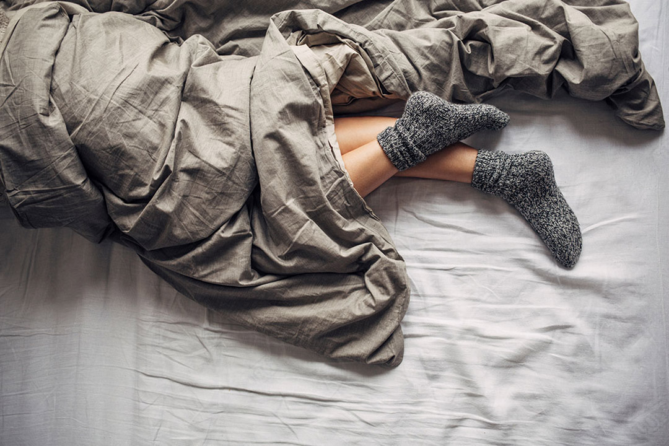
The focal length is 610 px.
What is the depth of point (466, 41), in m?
1.31
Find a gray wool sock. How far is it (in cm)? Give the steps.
Position in the image: (434, 127)
Edges: (379, 144), (498, 109)
Size in the image = √((498 − 379)² + (144 − 109)²) = 124 px
Physical size ≈ 26.0 cm
Distance = focal length × physical size / size in the image = 610 × 26.0 / 124 = 127.9 cm
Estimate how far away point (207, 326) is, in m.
1.33
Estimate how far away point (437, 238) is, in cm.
133.2
